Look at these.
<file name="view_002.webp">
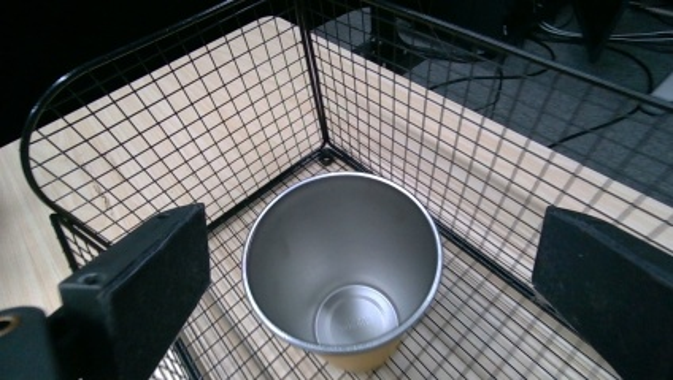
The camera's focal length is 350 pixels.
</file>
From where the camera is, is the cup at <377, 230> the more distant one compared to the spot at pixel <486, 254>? no
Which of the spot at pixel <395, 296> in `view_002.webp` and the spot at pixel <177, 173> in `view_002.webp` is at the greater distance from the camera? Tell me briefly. I'd go with the spot at pixel <177, 173> in `view_002.webp`.
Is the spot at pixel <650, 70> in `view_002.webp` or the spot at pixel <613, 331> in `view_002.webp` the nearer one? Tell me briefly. The spot at pixel <613, 331> in `view_002.webp` is in front.
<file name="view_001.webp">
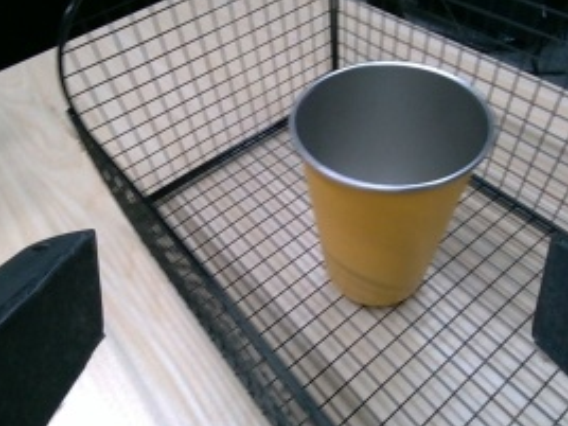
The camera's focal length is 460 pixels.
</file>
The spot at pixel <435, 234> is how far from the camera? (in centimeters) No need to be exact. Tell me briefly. About 21 centimeters from the camera.
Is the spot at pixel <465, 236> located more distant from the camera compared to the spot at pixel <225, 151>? no
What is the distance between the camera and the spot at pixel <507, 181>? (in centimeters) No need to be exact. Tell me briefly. The camera is 32 centimeters from the spot at pixel <507, 181>.
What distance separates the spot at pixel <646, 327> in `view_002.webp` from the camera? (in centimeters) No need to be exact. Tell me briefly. That's 6 centimeters.
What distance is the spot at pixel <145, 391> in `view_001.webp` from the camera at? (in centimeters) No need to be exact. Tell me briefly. Roughly 25 centimeters from the viewpoint.
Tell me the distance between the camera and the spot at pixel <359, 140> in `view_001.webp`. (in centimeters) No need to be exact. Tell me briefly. Roughly 26 centimeters.
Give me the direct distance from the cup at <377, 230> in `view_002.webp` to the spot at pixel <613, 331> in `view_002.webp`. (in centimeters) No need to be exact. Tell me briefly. roughly 14 centimeters
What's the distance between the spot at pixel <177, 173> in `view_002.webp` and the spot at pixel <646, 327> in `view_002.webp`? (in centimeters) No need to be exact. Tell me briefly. approx 37 centimeters
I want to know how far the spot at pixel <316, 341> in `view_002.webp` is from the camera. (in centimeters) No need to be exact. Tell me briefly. Maybe 23 centimeters.
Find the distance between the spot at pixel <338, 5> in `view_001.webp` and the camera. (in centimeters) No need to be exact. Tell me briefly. 34 centimeters or so.
